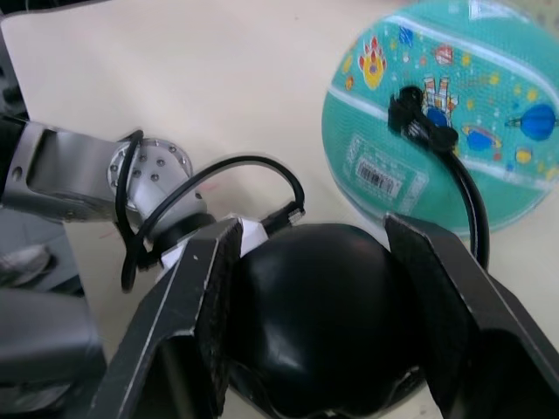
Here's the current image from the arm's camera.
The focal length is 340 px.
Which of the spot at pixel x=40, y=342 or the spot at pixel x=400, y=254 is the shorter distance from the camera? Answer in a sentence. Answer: Between the spot at pixel x=40, y=342 and the spot at pixel x=400, y=254, the lens is nearest to the spot at pixel x=400, y=254.
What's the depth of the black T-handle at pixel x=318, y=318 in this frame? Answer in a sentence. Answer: The black T-handle at pixel x=318, y=318 appears at a camera distance of 6.9 centimeters.
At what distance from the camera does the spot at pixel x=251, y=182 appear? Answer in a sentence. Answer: The z-distance from the camera to the spot at pixel x=251, y=182 is 32.7 centimeters.
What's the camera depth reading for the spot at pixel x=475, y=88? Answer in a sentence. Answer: The camera sees the spot at pixel x=475, y=88 at a depth of 19.2 centimeters.
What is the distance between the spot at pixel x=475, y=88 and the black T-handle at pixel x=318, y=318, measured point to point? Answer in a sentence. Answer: The distance separating the spot at pixel x=475, y=88 and the black T-handle at pixel x=318, y=318 is roughly 18.5 centimeters.
